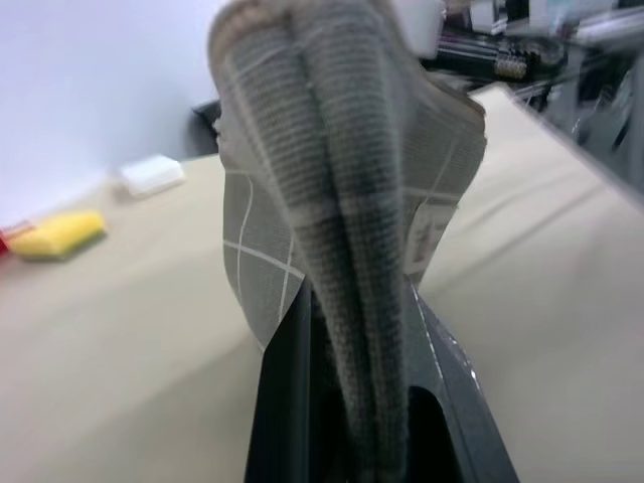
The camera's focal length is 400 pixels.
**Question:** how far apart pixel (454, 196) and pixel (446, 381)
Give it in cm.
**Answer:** Approximately 8.8 centimetres

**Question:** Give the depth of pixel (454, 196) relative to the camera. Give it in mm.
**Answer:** Approximately 136 millimetres

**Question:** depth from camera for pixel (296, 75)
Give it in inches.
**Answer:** Approximately 2.3 inches

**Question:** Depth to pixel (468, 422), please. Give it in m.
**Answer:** Approximately 0.058 metres

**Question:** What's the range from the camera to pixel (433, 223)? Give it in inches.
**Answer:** Approximately 5.4 inches

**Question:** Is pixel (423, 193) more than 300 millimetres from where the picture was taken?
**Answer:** No

